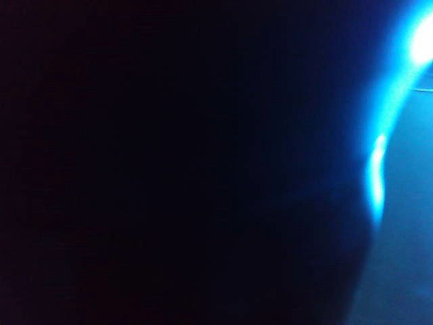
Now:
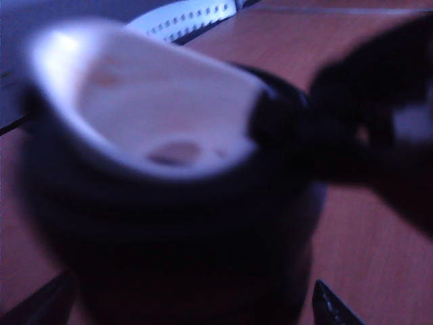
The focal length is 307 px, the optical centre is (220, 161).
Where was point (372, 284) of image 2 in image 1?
out of view
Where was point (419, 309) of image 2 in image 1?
out of view
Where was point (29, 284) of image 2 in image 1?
out of view
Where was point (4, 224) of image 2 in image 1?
out of view
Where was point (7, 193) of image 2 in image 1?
out of view
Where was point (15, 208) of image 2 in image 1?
out of view
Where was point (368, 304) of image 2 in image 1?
out of view
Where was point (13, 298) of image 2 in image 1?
out of view
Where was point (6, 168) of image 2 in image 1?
out of view
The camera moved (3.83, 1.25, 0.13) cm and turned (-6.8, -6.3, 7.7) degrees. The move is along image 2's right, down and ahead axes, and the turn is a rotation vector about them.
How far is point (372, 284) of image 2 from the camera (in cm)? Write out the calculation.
Same point in image 1: out of view, so can't triangulate
Depth ≈ 24.4 cm
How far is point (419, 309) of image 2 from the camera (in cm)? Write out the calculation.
Same point in image 1: out of view, so can't triangulate
Depth ≈ 22.6 cm
